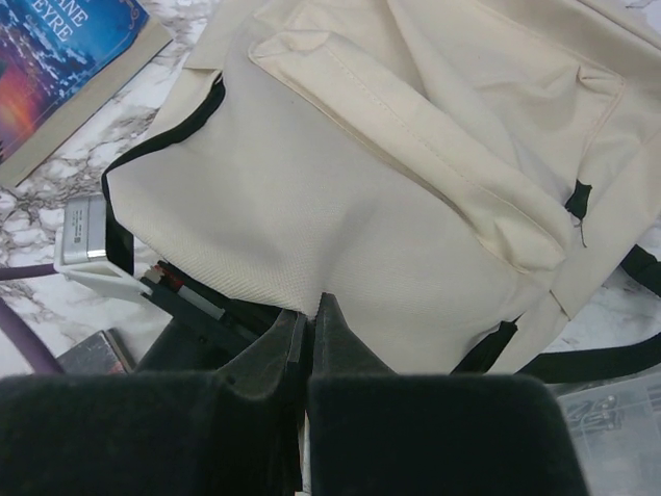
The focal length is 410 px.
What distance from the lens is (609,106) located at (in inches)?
12.37

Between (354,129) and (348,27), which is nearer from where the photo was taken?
(354,129)

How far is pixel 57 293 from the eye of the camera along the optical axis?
38.6 centimetres

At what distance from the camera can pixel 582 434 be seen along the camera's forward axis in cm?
31.6

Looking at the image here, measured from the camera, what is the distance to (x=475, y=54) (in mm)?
318

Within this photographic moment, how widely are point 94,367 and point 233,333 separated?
0.23 metres

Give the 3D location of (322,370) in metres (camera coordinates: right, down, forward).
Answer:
(-0.002, 0.024, 0.078)

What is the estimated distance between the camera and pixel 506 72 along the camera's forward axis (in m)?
0.31

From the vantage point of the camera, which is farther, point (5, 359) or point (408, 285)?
point (5, 359)

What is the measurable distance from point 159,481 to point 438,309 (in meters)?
0.23

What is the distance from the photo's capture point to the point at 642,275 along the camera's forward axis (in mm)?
330

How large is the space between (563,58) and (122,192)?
33.1 cm

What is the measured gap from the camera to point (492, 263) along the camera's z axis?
0.27m

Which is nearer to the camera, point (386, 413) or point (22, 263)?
point (386, 413)

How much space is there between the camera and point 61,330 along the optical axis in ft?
1.26

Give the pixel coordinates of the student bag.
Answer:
[361, 185]

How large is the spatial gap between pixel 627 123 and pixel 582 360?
0.19 metres

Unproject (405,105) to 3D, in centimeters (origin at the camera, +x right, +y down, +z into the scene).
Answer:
(4.9, -9.4, 26.9)
